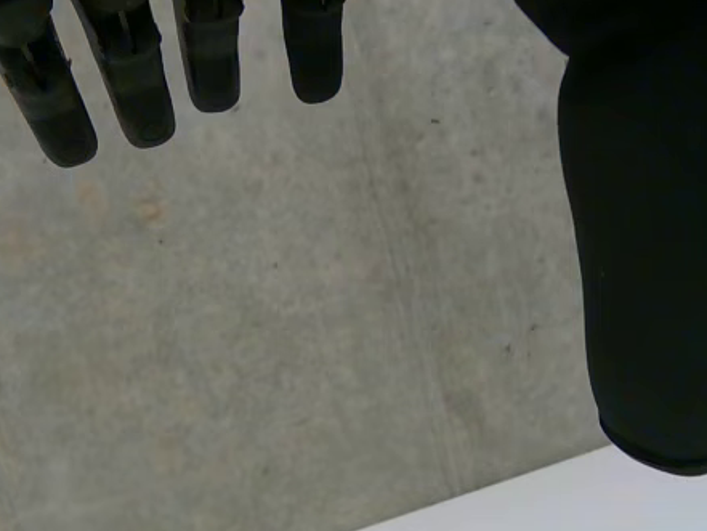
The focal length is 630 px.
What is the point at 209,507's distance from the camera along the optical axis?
2.202 feet

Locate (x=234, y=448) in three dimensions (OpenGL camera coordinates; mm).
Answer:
(-130, -201, -676)

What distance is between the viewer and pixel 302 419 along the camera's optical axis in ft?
2.262

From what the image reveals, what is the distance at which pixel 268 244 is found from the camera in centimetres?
67.8

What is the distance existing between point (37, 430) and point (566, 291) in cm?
60.9

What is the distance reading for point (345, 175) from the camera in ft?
2.275

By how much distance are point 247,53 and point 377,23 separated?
0.144 meters

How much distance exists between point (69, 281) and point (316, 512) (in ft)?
1.210

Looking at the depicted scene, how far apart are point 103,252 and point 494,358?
44.9 centimetres

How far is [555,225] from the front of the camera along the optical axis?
743 millimetres

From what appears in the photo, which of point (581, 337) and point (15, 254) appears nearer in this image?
point (15, 254)

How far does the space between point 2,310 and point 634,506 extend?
2.221ft

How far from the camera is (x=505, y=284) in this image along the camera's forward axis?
733 mm

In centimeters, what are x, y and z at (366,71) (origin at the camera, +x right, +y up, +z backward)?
(1.3, 20.8, -69.5)

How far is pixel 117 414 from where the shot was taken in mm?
651

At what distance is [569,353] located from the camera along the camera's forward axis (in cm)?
75.1

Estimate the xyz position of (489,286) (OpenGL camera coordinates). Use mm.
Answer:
(156, -25, -730)

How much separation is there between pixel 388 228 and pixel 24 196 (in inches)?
14.97

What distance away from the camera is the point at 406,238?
0.709 m
